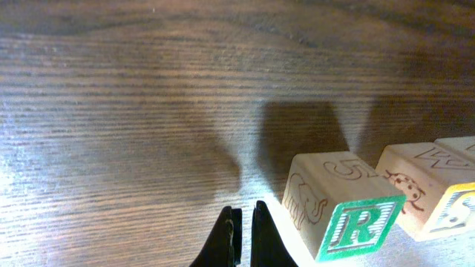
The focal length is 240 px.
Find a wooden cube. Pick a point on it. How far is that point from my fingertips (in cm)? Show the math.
Where the fingertips would meet: pixel (235, 218), depth ≈ 9.5 cm
Wooden cube: pixel (342, 202), depth ≈ 7.8 cm
Ahead = object depth − fingertip depth = 7.8 − 9.5 = -1.7 cm
Right of the fingertips ≈ 3.5 cm
Down from the fingertips ≈ -1.1 cm
Straight-line distance = √(ahead² + right² + down²) = √((-1.7)² + 3.5² + (-1.1)²) = 4.0 cm
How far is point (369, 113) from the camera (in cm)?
10.4
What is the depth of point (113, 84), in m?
0.07
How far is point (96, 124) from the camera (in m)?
0.08
